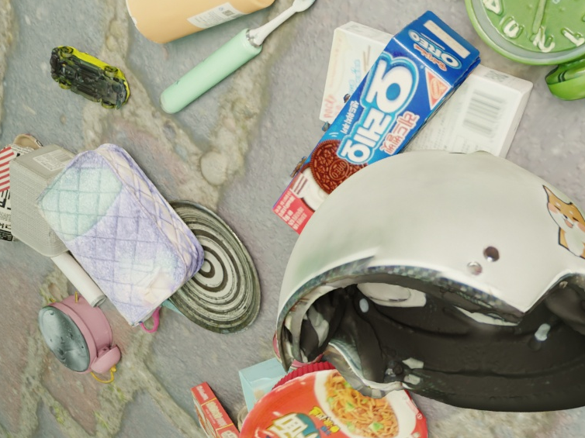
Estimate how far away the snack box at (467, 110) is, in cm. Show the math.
Endpoints: (327, 66), (517, 129)
Actual size ~ 15.9 cm
Size in the image = sqrt((517 - 327)**2 + (129 - 66)**2) = 200 px
Focal length ~ 710 px
Distance = focal length * actual size / size in the image = 710 * 15.9 / 200 = 56.4 cm
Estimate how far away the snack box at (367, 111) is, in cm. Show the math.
Endpoints: (453, 31), (283, 221)
Actual size ~ 20.4 cm
Size in the image = sqrt((453 - 283)**2 + (221 - 31)**2) = 255 px
Distance = focal length * actual size / size in the image = 710 * 20.4 / 255 = 56.8 cm
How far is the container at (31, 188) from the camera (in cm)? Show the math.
Endpoints: (51, 144), (43, 255)
Actual size ~ 14.7 cm
Size in the image = sqrt((51 - 43)**2 + (255 - 144)**2) = 111 px
Distance = focal length * actual size / size in the image = 710 * 14.7 / 111 = 94.0 cm
